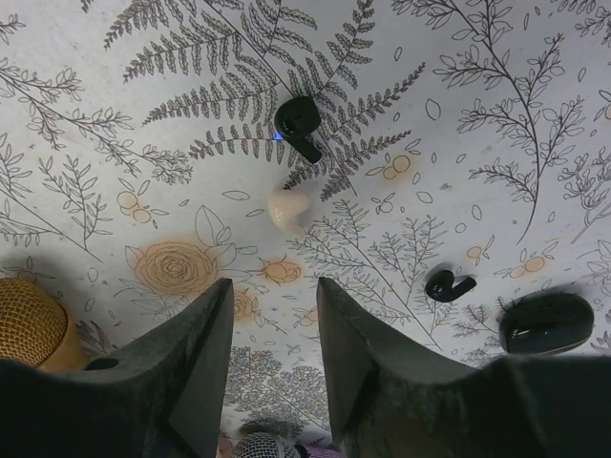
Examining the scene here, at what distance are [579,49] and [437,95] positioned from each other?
5.5 cm

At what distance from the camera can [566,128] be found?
0.625ft

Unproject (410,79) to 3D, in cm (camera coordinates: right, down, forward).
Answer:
(4.1, -5.9, 16.6)

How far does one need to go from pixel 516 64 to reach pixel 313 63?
8.1 centimetres

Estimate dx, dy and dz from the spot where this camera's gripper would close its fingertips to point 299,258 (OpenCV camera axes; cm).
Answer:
(0.8, -0.4, 7.1)

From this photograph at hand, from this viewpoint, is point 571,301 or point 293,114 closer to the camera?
point 293,114

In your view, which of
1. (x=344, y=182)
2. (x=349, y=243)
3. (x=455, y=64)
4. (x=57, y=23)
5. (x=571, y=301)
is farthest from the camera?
(x=571, y=301)

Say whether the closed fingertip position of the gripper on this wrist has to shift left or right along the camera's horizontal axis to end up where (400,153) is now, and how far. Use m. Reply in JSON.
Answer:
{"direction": "right", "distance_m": 0.053}

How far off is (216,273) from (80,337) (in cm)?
9.9

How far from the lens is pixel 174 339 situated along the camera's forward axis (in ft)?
0.280

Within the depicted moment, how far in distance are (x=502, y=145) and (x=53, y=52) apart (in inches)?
7.35

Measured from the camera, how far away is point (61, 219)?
0.606 feet

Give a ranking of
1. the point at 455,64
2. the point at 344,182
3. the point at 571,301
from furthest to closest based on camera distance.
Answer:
the point at 571,301 → the point at 344,182 → the point at 455,64

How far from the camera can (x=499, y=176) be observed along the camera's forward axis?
203 mm

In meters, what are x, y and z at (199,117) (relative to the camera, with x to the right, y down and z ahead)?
(-0.043, -0.045, 0.164)

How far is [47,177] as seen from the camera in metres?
0.170

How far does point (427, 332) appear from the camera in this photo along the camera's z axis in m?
0.279

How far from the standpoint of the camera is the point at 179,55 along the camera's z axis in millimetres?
147

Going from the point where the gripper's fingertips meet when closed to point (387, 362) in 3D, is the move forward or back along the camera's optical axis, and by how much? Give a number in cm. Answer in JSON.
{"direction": "back", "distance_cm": 7.7}

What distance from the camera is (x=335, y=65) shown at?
158 millimetres

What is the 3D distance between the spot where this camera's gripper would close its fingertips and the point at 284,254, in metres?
0.068

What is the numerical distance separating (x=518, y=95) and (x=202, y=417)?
0.171m

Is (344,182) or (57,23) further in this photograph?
(344,182)

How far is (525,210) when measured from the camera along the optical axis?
0.219 m

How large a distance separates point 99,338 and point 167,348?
0.641 feet

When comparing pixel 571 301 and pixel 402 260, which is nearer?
pixel 402 260

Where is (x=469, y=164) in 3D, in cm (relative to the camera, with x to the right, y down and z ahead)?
(7.5, -3.0, 19.6)
